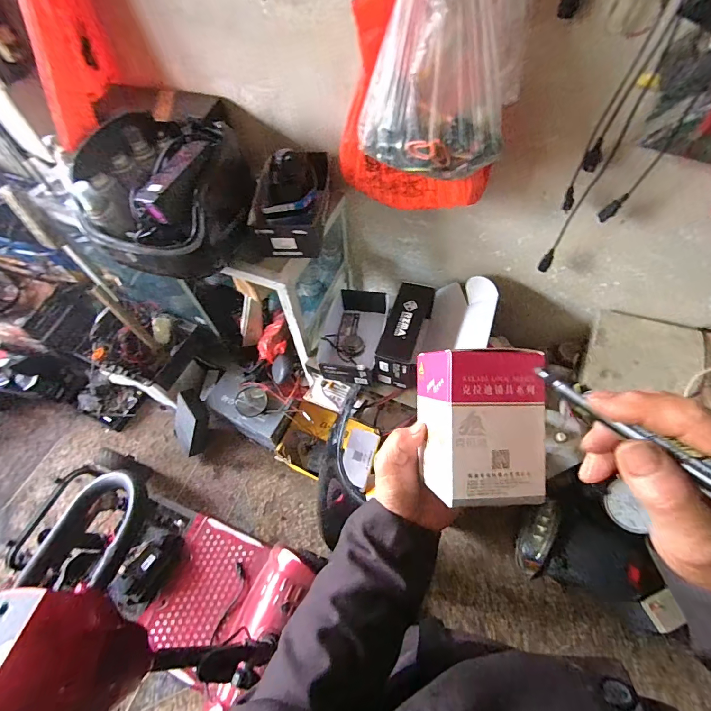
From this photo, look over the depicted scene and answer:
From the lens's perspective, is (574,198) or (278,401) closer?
(574,198)

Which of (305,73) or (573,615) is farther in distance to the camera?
(573,615)

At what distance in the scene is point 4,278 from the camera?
142.0 centimetres

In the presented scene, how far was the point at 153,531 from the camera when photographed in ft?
3.87

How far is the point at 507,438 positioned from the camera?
30.0 cm

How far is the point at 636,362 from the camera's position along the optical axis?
913mm

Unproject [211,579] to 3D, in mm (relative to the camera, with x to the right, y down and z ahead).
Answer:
(-436, 681, 1145)

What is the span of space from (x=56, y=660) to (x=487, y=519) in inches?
47.40

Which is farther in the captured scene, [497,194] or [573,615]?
[573,615]

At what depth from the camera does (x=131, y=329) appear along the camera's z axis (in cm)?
128.7

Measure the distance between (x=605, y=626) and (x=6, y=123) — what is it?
2.28 metres

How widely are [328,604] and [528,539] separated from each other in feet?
3.81

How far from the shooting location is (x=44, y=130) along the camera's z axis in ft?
3.61

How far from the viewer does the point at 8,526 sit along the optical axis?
1328 mm

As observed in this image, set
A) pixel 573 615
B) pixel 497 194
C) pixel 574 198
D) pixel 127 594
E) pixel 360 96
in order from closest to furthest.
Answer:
pixel 360 96 < pixel 574 198 < pixel 497 194 < pixel 127 594 < pixel 573 615

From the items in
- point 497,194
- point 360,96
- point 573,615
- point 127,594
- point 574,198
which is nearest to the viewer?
point 360,96

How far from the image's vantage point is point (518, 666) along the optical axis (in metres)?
0.25

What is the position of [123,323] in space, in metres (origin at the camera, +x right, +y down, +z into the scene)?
(-0.785, -0.107, 1.276)

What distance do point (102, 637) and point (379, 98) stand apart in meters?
0.89

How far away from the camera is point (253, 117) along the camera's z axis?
92.8 cm

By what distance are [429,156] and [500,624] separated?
134.8 cm

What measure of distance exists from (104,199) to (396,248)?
2.386 feet

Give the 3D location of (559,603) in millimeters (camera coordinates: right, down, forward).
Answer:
(644, 783, 1191)
